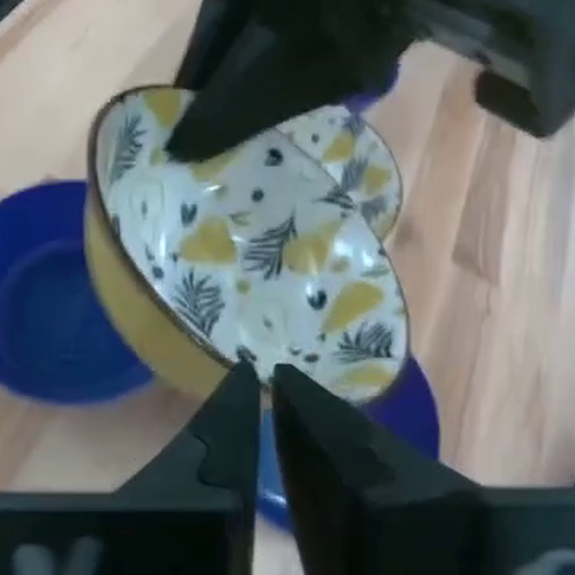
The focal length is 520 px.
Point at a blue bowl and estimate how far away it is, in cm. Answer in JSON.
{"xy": [29, 325], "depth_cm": 27.7}
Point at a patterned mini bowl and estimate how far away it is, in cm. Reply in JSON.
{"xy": [241, 269], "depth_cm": 20.2}
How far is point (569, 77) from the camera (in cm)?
13.4
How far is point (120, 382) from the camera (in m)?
0.272
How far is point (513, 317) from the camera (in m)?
0.354
